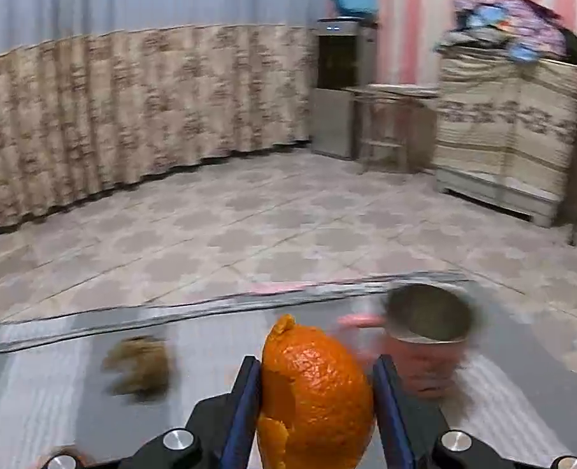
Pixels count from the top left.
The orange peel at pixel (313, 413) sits 9.4 centimetres from the camera.
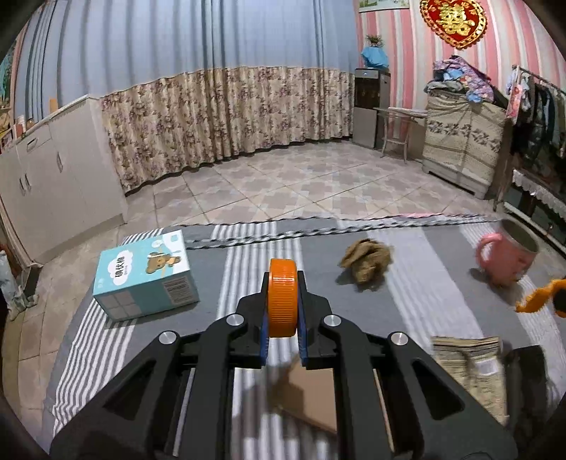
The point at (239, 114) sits 194.9 centimetres from the camera.
